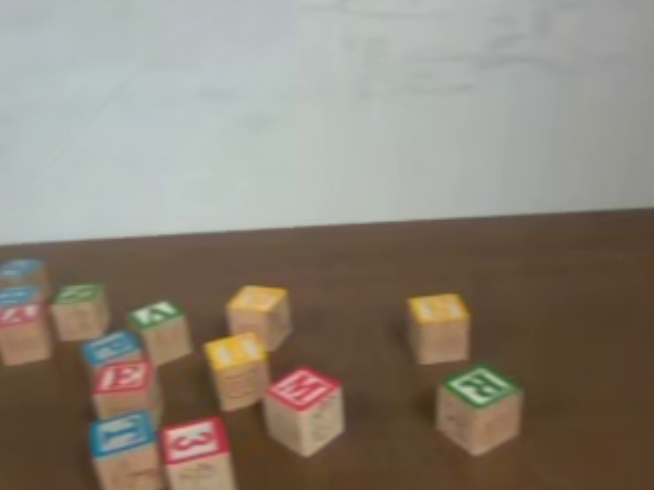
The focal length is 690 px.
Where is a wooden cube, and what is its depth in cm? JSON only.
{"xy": [305, 418], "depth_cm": 35.3}
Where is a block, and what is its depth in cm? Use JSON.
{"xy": [476, 397], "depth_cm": 34.5}
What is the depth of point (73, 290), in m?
0.49
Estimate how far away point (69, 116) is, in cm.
59.9
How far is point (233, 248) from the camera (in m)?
0.61
